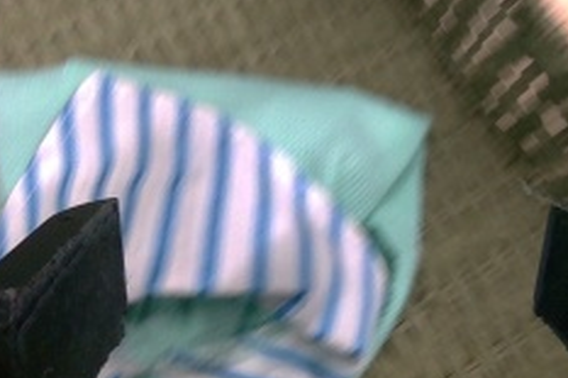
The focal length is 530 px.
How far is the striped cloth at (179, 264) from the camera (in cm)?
18.6
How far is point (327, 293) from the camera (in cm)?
17.5
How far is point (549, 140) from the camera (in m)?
0.188
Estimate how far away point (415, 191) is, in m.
0.207
